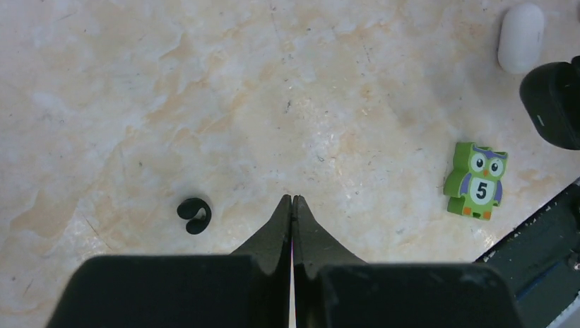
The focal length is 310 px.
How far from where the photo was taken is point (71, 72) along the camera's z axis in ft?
0.687

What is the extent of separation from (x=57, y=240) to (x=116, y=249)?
0.125 feet

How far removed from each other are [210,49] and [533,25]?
0.302 meters

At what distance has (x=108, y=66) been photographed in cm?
21.5

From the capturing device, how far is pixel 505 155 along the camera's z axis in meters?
0.293

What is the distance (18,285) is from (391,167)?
0.976 ft

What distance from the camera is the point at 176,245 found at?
0.766 ft

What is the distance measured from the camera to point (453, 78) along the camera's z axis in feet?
0.965

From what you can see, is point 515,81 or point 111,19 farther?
point 515,81

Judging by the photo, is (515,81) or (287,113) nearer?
(287,113)

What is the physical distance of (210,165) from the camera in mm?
237

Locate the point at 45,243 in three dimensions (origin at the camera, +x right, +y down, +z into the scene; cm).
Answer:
(-16.9, 5.5, 21.0)

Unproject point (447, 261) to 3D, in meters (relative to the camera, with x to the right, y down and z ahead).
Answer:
(0.159, 0.099, 0.304)

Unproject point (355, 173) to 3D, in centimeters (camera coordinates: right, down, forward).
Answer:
(5.8, 0.8, 27.1)

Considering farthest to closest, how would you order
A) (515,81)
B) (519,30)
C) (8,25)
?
1. (515,81)
2. (519,30)
3. (8,25)

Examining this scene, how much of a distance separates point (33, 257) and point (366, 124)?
0.888ft

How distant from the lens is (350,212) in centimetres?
27.2

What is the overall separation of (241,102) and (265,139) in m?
0.035

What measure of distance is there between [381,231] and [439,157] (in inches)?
3.63

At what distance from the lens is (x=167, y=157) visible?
0.750ft

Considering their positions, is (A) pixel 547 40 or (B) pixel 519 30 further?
(A) pixel 547 40

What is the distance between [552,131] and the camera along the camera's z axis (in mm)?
202

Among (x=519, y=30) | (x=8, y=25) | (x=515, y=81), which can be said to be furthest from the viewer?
(x=515, y=81)
